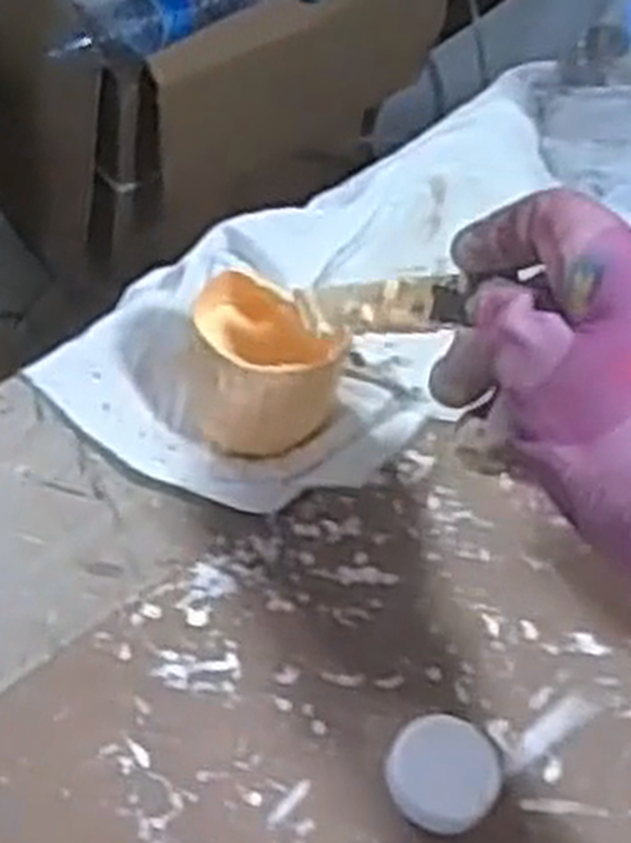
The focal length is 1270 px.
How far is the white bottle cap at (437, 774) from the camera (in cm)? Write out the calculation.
Opposite edges: (444, 714), (444, 836)
Actual span ≈ 4.1 cm
Apparent span = 836 − 714 = 122 px
Depth = focal length × actual span / apparent span = 1270 × 4.1 / 122 = 42.7 cm
